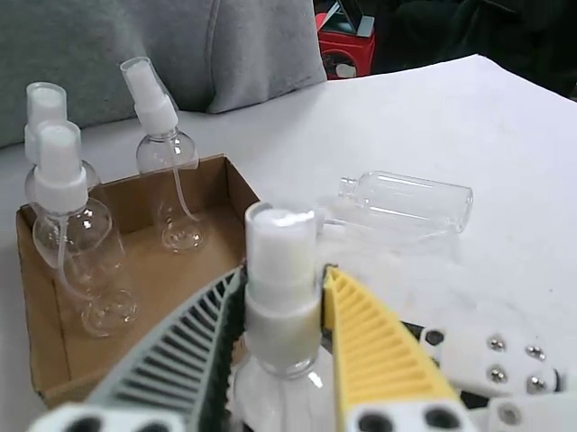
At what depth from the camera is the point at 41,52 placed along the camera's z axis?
38.7 centimetres

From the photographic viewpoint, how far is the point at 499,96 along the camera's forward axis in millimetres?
545

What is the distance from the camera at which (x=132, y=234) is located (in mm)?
387

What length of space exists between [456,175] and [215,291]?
14.02 inches

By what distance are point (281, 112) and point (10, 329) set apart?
37.9 cm

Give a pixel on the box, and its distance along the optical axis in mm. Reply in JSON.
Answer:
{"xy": [216, 181], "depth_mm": 393}

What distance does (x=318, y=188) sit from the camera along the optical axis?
0.406 metres

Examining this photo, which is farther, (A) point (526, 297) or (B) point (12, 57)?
(B) point (12, 57)

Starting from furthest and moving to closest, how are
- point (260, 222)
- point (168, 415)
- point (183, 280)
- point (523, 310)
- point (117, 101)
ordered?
point (117, 101) > point (183, 280) > point (523, 310) > point (260, 222) > point (168, 415)

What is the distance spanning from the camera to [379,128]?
49.0cm

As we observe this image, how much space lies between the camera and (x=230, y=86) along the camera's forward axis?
509mm

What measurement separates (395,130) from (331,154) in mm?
90

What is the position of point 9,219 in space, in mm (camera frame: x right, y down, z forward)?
(-296, 5, 431)

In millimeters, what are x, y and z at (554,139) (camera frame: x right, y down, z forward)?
(298, -84, 458)

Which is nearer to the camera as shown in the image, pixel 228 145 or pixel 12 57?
pixel 12 57

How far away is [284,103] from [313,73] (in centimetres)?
6.1

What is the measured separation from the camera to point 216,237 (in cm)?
39.2

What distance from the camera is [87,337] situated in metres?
0.316
